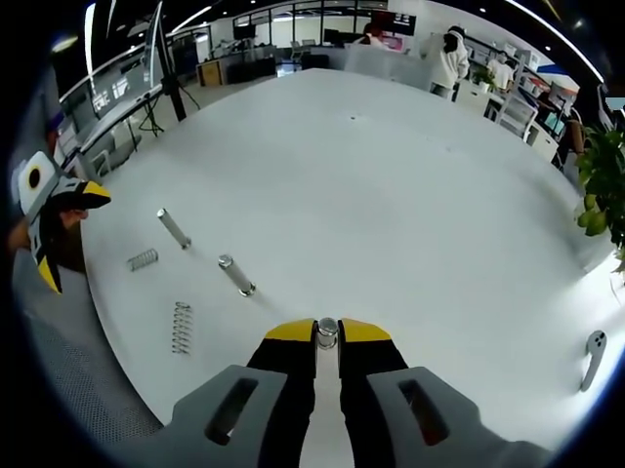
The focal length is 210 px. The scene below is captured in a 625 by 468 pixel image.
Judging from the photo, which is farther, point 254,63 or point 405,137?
point 254,63

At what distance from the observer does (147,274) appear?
17.6 centimetres

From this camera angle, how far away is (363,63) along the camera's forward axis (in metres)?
0.752

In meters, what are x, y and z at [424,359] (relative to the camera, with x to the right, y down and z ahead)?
(0.089, 0.113, 0.136)

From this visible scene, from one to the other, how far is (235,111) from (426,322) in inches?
23.39

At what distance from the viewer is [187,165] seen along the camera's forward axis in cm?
30.4

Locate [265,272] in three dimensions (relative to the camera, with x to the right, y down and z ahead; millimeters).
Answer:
(-54, 41, 188)

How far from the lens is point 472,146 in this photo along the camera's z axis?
0.381 m

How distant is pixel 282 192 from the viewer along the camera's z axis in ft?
0.835

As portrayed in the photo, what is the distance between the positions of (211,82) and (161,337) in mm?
5137

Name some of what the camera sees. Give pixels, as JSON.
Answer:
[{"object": "end pin", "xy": [327, 329]}]

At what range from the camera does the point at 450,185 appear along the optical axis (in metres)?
0.275

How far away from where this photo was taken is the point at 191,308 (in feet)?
0.525

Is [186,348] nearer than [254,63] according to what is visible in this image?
Yes

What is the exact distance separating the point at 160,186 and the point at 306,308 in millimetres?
318

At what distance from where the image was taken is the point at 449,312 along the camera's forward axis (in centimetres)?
16.1

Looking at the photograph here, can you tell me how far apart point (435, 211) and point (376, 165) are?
0.112 m

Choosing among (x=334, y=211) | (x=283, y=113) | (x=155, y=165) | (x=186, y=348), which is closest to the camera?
(x=186, y=348)
